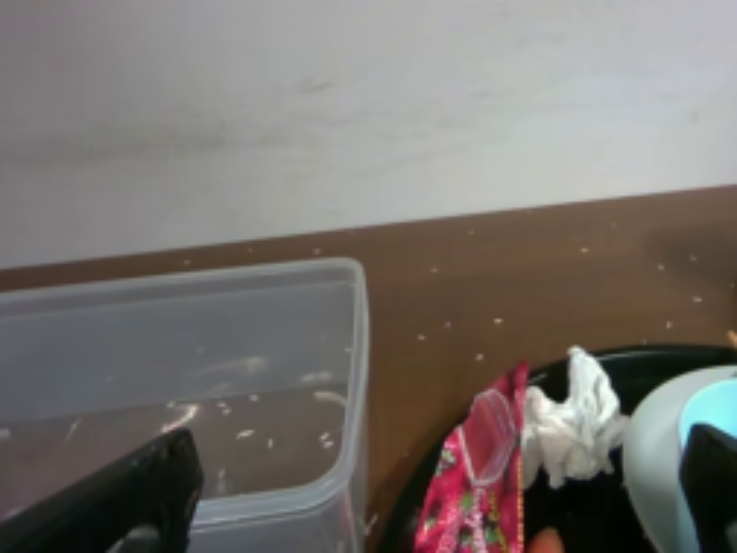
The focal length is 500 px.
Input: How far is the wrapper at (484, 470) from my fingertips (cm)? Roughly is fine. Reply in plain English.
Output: Distance is 19 cm.
